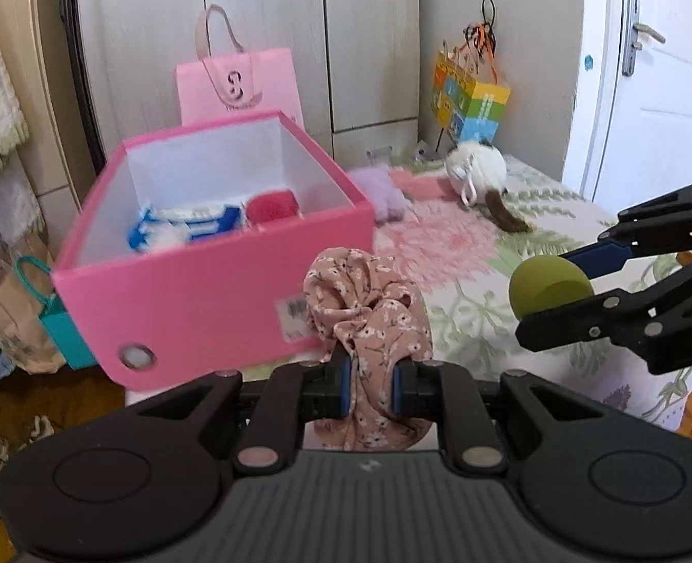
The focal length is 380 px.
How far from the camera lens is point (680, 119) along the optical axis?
780 mm

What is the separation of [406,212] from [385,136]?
3.077 feet

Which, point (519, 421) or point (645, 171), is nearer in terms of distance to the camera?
point (519, 421)

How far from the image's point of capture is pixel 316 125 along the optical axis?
3.702 ft

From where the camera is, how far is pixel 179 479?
54 mm

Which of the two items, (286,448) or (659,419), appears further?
(659,419)

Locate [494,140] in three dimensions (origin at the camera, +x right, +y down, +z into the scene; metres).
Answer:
(0.411, -0.388, 0.952)

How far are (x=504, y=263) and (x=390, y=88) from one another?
1.02 meters

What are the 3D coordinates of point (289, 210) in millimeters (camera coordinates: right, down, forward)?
(-59, -74, 395)

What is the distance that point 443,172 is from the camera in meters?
0.53

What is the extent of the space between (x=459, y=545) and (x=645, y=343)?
0.11 meters

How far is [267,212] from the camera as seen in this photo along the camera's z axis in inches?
15.37

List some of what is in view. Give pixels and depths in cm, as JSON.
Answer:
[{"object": "pink floral scrunchie", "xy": [368, 310], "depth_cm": 14.4}, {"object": "pink cloth", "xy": [422, 187], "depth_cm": 48.8}, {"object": "floral bedspread", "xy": [471, 320], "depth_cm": 29.5}, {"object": "white-and-brown plush toy", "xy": [481, 176], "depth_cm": 40.4}, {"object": "pink bag", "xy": [240, 84], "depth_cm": 86.2}, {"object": "open pink box", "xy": [220, 289], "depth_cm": 21.7}]

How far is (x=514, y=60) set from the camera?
2.568 ft

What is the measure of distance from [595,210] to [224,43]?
0.97 meters

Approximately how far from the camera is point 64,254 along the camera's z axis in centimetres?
19.4

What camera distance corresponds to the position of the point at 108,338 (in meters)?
0.21

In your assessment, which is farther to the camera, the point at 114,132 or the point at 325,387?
the point at 114,132
